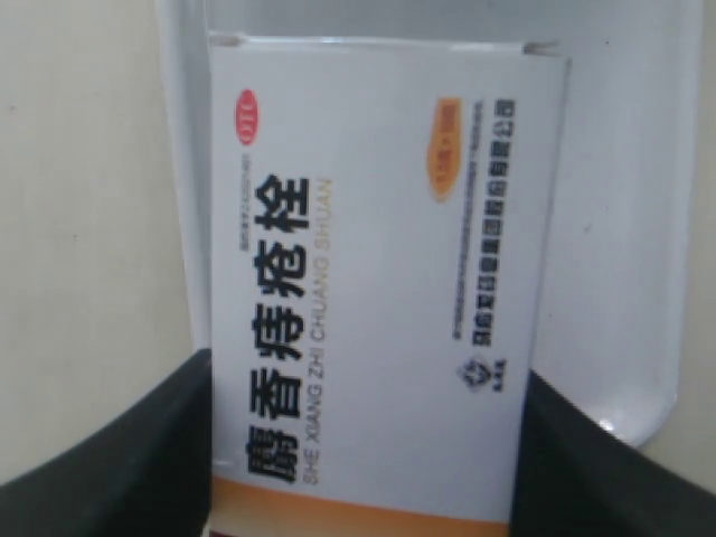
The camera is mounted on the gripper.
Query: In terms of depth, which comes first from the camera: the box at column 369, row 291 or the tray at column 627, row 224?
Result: the box
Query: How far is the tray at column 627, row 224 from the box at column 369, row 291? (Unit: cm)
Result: 16.7 centimetres
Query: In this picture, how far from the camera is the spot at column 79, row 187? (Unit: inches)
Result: 8.4 inches
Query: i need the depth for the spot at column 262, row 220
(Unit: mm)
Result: 96 millimetres
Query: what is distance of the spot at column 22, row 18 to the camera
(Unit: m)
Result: 0.203 metres
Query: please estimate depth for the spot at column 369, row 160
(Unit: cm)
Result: 9.0 centimetres
